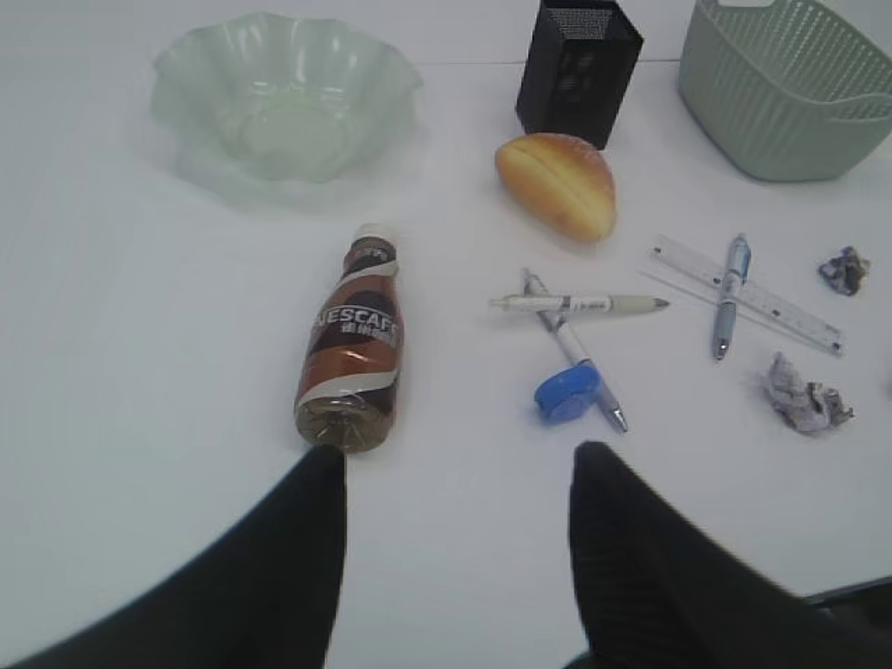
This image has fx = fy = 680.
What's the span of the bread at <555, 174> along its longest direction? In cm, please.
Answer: 10.5 cm.
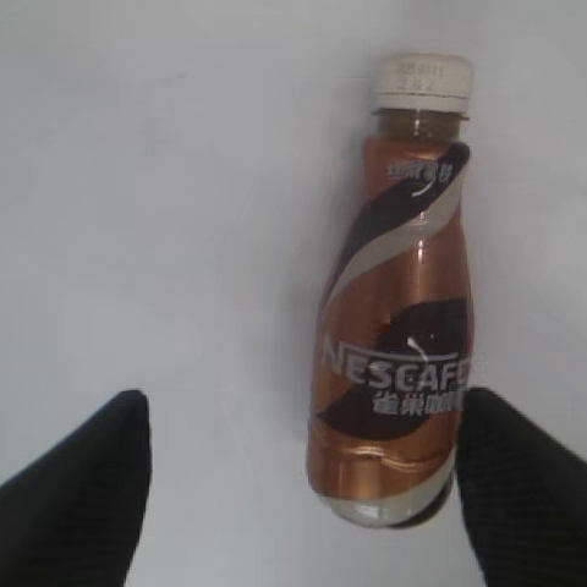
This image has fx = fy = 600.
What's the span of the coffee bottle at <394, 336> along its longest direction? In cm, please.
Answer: 16.3 cm.
